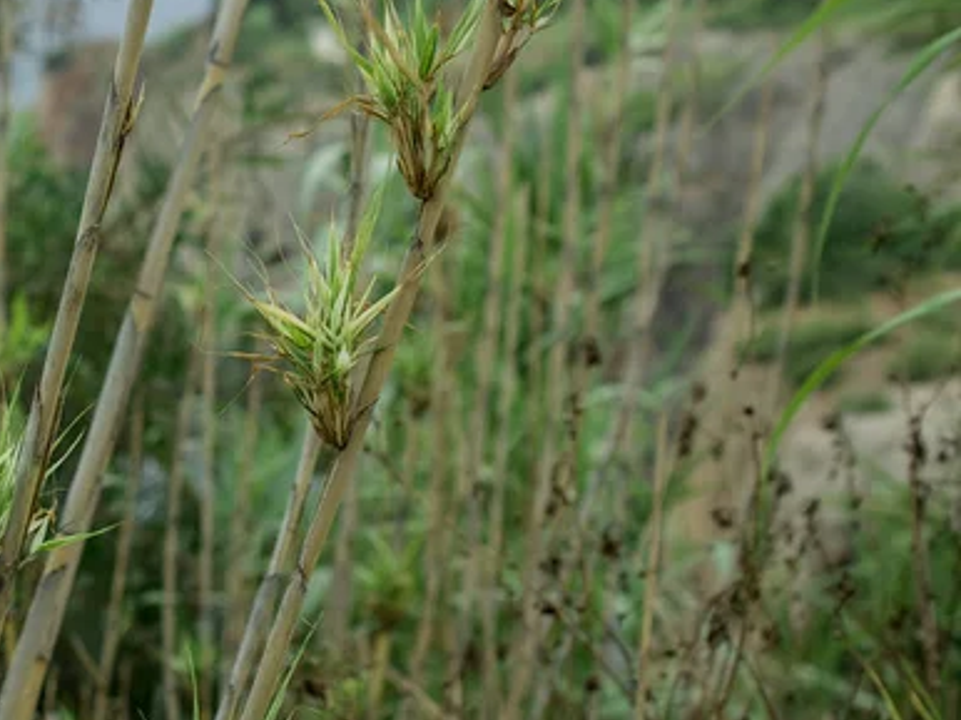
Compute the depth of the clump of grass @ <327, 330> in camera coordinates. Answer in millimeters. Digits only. 1696
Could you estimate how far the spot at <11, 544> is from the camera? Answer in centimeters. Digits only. 173.3
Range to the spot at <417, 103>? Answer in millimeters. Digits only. 1686
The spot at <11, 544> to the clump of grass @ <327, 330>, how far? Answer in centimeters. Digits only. 25.6
